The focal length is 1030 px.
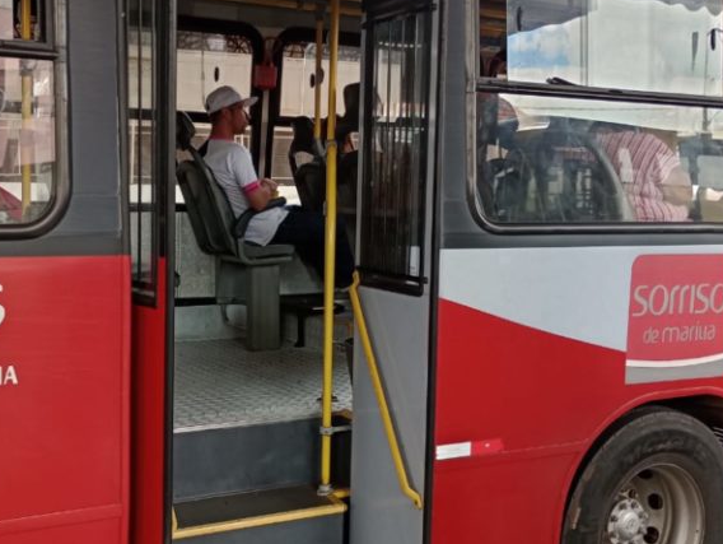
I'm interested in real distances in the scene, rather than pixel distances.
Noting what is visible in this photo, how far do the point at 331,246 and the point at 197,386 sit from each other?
922 mm

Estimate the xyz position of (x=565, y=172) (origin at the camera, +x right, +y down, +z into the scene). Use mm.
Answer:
(704, -344, 3649)

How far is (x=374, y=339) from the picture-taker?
11.8 ft

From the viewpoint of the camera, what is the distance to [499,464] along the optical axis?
11.6ft

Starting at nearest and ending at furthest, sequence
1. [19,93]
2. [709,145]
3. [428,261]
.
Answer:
[19,93] → [428,261] → [709,145]

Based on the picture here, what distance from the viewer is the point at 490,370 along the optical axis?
347cm

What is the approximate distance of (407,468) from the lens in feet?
11.2

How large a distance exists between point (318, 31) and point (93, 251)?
2620 mm

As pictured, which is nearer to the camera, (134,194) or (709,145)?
(134,194)

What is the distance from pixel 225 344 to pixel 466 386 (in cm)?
220

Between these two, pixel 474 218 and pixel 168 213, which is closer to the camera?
pixel 168 213

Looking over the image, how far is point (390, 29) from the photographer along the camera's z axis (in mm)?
3429

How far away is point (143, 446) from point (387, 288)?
1.07 metres

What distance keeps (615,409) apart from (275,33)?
327 centimetres

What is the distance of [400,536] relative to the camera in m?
3.45

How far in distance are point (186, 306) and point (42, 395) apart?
9.65ft

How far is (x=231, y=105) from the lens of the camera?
5.32 meters

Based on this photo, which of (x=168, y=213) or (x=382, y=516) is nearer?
(x=168, y=213)

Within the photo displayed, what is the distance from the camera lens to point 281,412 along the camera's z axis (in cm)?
384

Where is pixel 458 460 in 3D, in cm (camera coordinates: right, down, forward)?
(32, 62, 342)

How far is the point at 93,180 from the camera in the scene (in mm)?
2687

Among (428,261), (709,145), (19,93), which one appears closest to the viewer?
(19,93)

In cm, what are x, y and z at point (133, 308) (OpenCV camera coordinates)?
(-66, 11, 291)
